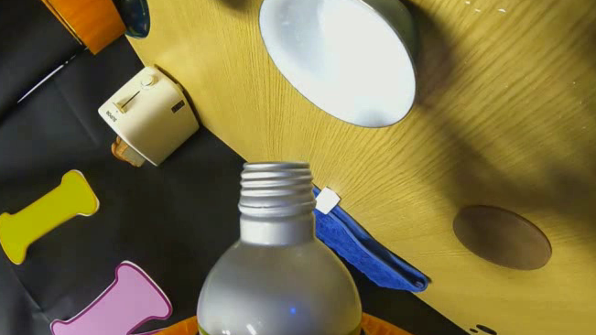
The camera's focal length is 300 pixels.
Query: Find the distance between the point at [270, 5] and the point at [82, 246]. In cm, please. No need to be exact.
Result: Approximately 65 centimeters
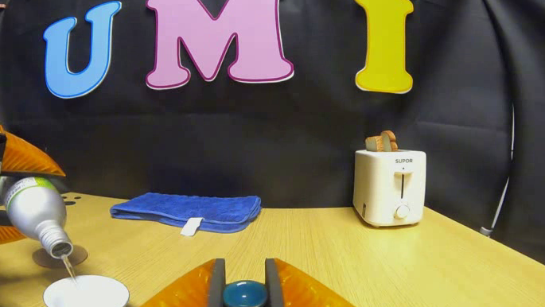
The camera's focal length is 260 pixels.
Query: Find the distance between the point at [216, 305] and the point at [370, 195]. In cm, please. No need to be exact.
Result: Approximately 44 centimeters
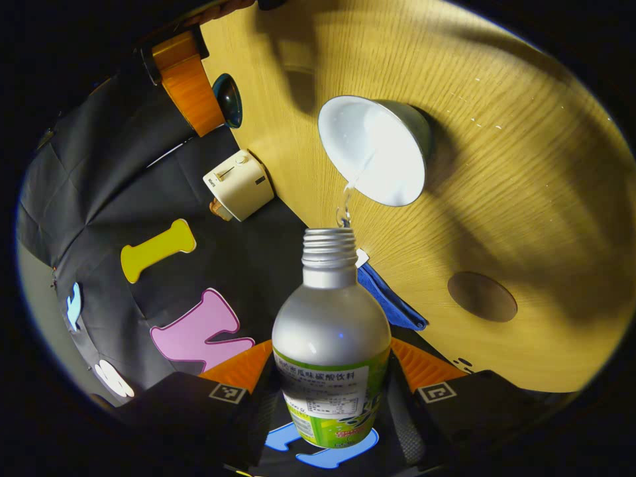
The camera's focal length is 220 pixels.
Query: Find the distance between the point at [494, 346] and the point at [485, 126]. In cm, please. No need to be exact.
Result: Approximately 41 centimeters
